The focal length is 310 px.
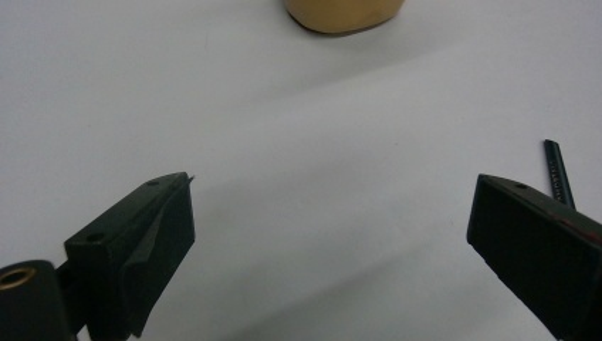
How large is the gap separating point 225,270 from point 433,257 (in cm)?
8.5

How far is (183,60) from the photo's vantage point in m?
0.174

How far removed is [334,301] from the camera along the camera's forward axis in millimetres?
117

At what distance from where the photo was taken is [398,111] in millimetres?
166

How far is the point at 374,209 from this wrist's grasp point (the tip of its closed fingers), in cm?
3.4

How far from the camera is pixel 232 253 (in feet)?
0.405

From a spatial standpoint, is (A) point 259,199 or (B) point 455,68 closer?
(A) point 259,199

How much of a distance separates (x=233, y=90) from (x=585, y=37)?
0.788 ft

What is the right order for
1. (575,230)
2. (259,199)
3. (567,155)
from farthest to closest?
1. (567,155)
2. (259,199)
3. (575,230)

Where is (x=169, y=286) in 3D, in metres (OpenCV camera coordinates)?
(-0.050, 0.043, 0.115)

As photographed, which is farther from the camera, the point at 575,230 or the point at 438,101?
the point at 438,101

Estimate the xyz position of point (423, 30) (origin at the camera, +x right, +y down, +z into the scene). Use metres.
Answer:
(0.081, -0.093, 0.202)

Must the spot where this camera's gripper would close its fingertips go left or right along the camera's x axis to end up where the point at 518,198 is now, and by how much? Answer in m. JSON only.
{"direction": "right", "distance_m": 0.046}

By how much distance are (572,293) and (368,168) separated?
91mm

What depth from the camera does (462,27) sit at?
20.7 cm

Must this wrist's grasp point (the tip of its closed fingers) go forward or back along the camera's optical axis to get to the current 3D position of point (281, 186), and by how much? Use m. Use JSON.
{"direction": "forward", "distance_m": 0.026}

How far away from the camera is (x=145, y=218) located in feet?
0.225

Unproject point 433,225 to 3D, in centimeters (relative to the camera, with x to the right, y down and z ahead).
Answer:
(5.8, 2.4, 13.5)

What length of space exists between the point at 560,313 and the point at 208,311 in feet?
0.340

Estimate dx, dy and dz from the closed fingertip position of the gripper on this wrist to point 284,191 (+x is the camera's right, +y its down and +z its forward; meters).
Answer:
(-0.017, 0.002, 0.025)

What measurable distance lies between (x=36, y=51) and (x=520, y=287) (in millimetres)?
243

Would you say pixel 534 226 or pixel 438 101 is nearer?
pixel 534 226

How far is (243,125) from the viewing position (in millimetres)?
155

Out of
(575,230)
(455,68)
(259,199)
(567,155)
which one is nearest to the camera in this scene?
(575,230)

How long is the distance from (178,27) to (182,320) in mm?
165

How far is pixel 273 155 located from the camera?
14.7 centimetres

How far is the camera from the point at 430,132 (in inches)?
6.32
